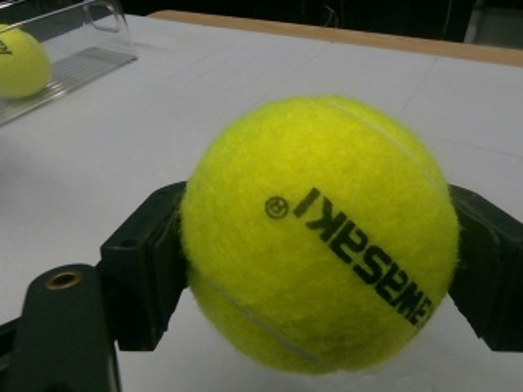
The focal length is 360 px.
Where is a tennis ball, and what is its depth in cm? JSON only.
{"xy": [319, 224], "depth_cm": 6.6}
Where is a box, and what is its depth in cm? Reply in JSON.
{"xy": [79, 28], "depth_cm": 35.4}
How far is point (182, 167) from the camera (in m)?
0.256
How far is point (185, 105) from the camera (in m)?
0.326
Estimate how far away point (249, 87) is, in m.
0.344
